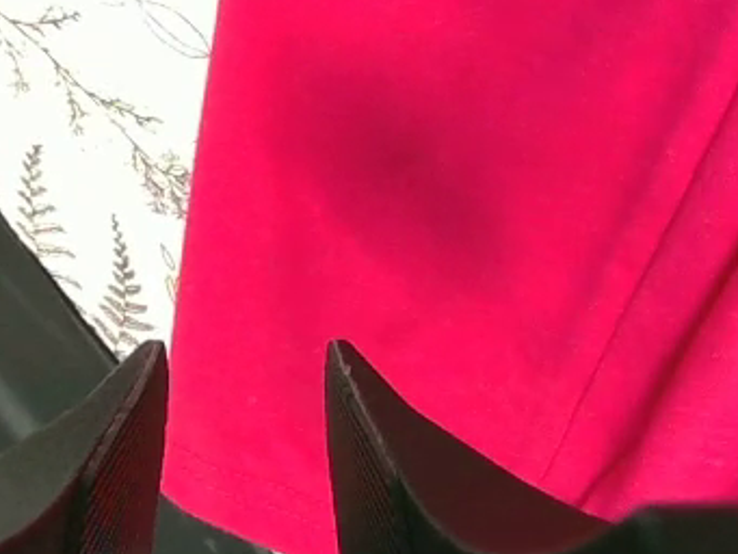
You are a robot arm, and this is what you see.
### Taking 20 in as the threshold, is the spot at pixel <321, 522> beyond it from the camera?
No

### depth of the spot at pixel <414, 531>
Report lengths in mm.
I'd say 74 mm.

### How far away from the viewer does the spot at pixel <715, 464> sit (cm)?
About 17.1 cm from the camera.

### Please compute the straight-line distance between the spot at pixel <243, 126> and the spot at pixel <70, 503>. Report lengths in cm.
Looks like 11.3 cm.

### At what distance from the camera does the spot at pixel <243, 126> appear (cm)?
Looks like 17.7 cm.

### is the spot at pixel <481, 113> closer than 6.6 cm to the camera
No

